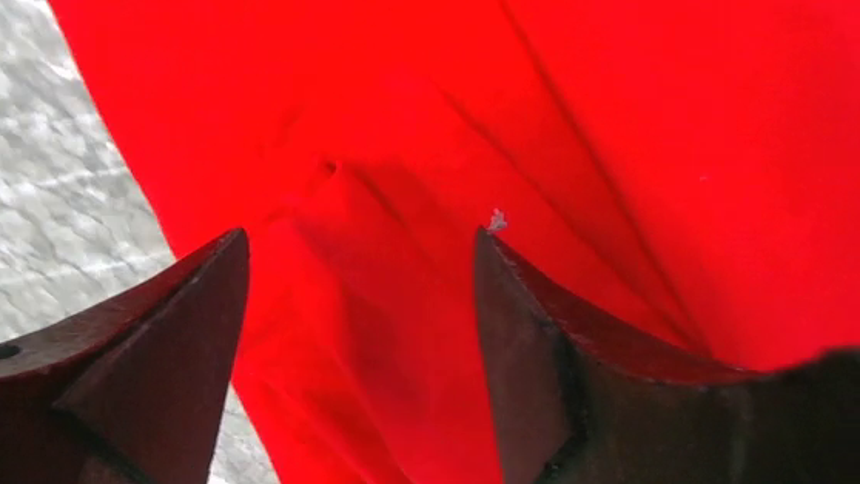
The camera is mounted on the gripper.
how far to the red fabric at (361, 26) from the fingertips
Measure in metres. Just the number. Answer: 0.069
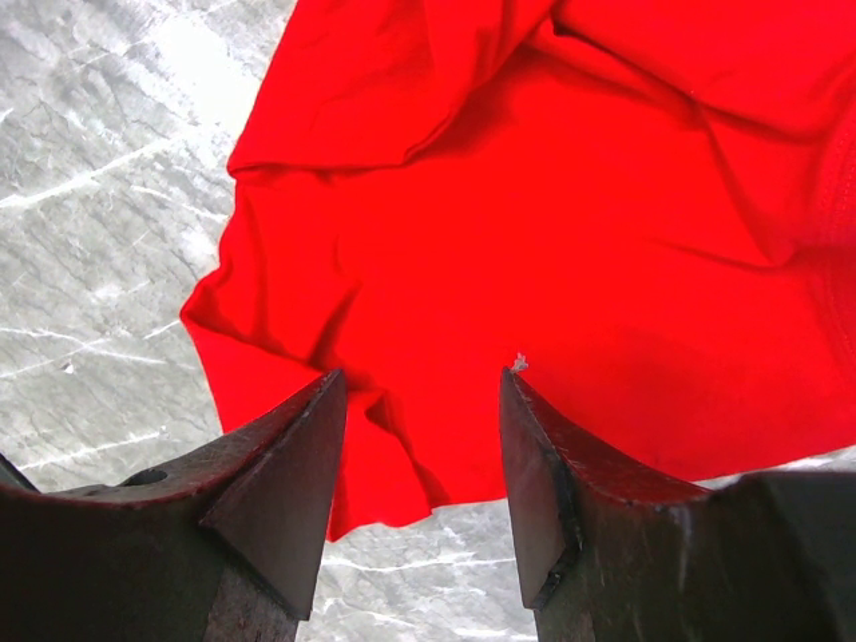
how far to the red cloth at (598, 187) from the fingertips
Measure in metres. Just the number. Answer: 0.111
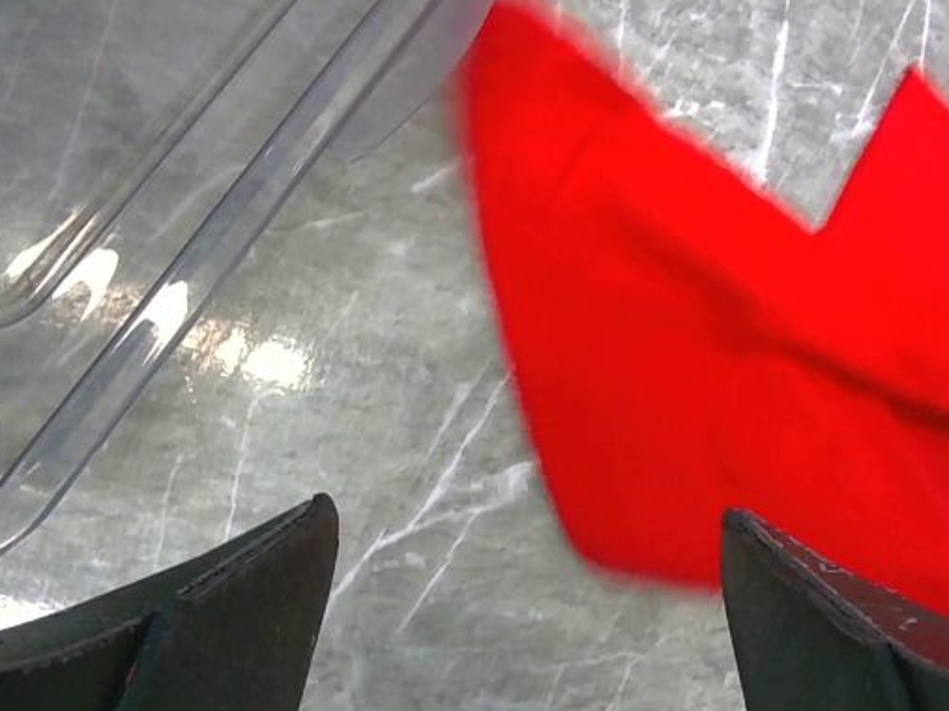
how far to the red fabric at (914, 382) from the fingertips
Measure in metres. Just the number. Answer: 0.315
